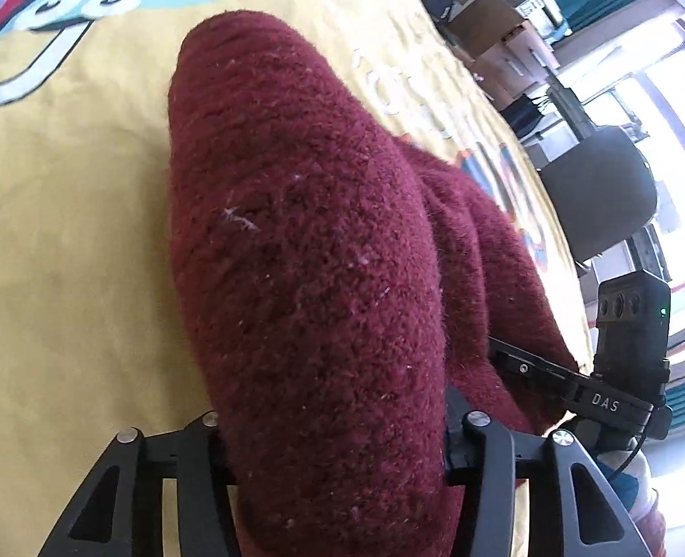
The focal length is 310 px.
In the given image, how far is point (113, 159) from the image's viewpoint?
0.406 ft

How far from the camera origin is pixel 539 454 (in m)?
0.064

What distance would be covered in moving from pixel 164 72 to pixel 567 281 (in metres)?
0.656

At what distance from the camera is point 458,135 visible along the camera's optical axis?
36.9cm

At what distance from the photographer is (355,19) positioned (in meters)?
0.370

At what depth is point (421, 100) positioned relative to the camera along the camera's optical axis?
35.2cm

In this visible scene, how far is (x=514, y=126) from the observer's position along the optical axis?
1.478 meters

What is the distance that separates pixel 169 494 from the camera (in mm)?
92

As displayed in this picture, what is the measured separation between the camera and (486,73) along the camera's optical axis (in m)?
1.344

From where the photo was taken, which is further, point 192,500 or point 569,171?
point 569,171

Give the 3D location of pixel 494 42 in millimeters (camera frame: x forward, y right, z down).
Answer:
(1145, 843, -1315)

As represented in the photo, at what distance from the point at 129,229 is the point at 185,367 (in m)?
0.073

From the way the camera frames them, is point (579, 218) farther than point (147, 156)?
Yes

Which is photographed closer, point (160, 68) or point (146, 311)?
point (146, 311)

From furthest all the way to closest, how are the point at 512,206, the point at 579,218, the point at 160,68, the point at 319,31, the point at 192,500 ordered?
the point at 579,218, the point at 512,206, the point at 319,31, the point at 160,68, the point at 192,500

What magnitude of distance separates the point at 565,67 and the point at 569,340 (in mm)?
2121

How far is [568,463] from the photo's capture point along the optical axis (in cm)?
5.2

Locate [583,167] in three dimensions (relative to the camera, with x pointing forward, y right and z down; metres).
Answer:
(0.883, 0.975, -0.448)

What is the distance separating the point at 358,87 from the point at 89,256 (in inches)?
11.40

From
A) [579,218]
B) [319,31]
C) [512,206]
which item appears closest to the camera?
[319,31]

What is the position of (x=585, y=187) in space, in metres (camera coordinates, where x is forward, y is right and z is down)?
(0.892, 0.976, -0.367)

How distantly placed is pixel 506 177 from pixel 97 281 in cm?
52.6

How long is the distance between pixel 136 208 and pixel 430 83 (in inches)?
18.65
